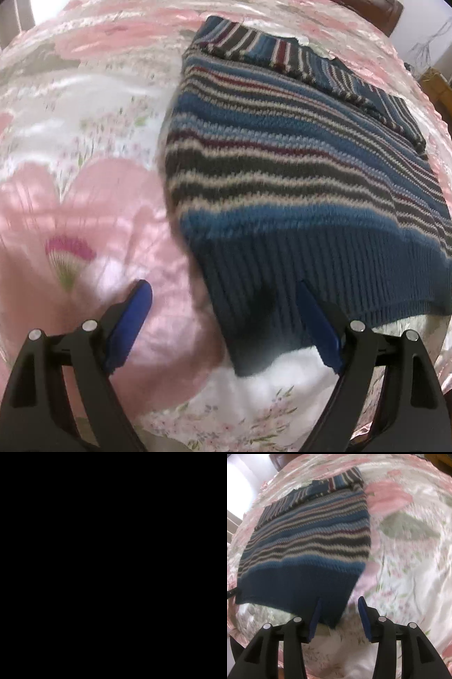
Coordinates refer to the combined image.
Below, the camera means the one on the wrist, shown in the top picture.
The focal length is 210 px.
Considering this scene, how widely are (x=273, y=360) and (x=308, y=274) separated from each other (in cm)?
6.4

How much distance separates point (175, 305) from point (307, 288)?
0.074 m

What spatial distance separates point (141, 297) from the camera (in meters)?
0.093

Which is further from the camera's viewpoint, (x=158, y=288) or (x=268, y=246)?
(x=268, y=246)

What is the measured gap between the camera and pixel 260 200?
147 mm

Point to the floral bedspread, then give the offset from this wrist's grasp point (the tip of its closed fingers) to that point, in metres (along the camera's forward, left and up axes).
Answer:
[49,194], offset (-0.022, 0.119, 0.058)

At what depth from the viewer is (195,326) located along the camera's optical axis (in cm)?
11.4

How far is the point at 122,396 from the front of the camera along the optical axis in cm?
8.5

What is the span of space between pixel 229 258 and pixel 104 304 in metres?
0.080

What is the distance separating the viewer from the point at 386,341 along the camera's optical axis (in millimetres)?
58

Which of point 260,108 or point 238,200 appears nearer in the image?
point 238,200

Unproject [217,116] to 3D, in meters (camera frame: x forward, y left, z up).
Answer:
(0.165, 0.007, 0.093)

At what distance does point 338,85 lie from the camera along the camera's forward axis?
0.283 m

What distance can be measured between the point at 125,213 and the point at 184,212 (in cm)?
3.8

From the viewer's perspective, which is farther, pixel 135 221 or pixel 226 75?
pixel 226 75

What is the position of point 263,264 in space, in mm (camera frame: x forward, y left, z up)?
(132, -24, -25)

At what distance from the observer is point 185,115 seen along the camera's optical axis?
0.151 metres

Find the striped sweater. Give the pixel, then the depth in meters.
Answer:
[292,166], 0.168 meters

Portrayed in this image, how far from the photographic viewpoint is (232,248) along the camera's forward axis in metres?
0.130
